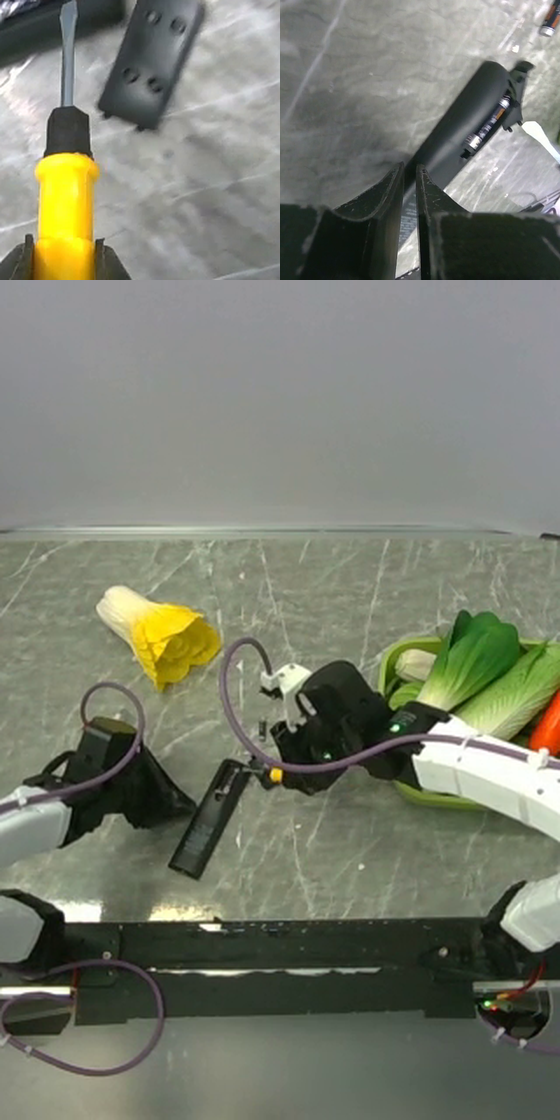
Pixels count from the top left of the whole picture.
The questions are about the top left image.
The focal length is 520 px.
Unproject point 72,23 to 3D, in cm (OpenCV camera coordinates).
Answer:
(-2.4, -4.0, 18.5)

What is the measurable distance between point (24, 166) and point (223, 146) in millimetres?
89

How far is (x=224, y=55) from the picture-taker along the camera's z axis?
0.224 metres

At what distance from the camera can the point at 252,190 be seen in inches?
8.95

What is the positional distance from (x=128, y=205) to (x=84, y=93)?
53 mm

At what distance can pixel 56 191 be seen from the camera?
0.142 metres

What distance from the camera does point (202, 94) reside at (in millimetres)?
226

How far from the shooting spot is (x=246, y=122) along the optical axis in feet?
0.739

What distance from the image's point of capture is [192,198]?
0.756ft

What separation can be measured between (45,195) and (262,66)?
0.118 metres

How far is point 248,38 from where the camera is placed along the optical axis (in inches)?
8.75

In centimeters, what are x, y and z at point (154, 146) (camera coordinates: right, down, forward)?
(0.6, 0.3, 23.0)

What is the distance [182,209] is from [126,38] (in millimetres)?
77

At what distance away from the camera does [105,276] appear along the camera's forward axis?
11.3 centimetres
